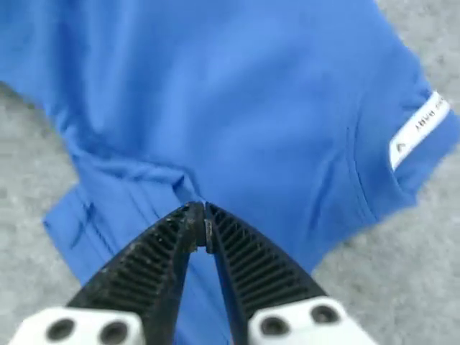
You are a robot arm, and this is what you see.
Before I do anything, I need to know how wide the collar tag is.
1.4 cm.
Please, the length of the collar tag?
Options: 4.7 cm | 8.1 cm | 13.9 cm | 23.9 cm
4.7 cm
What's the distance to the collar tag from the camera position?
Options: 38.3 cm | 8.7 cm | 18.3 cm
18.3 cm
